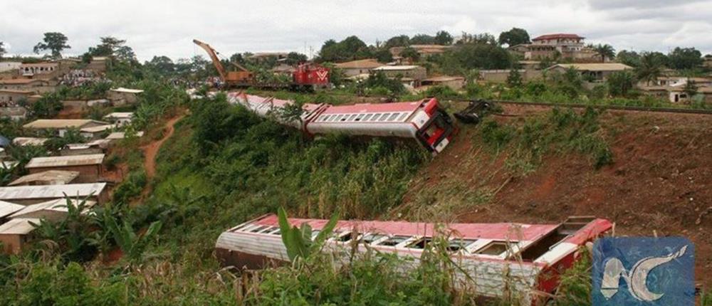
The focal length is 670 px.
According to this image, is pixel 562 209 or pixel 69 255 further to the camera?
pixel 69 255

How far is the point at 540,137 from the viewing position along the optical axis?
46.5ft

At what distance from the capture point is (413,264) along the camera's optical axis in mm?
7184

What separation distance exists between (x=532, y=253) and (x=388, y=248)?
1.79 meters

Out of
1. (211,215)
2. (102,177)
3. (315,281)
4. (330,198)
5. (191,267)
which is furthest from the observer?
(102,177)

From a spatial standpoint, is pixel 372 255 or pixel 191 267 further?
pixel 191 267

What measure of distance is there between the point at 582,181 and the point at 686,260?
7.70m

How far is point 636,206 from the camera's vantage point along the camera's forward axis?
10703 mm

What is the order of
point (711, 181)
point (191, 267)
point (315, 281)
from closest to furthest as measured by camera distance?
1. point (315, 281)
2. point (711, 181)
3. point (191, 267)

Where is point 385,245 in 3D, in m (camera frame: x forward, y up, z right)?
(8.91, -1.24, 0.39)

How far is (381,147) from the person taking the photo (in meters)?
16.8

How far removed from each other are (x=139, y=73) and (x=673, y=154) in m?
66.8

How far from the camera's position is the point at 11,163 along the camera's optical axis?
30156 millimetres

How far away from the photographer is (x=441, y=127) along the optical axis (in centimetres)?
1625

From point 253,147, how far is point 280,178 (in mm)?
3792

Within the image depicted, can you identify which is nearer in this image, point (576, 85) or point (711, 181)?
point (711, 181)

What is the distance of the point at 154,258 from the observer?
12453 millimetres

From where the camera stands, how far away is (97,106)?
4934cm

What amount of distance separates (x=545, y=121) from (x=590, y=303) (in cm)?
950

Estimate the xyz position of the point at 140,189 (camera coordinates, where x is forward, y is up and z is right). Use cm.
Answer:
(2569, -141, -830)

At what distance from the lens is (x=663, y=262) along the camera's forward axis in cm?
471

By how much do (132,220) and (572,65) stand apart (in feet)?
109

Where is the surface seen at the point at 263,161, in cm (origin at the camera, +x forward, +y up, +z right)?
(2198, -27, -304)
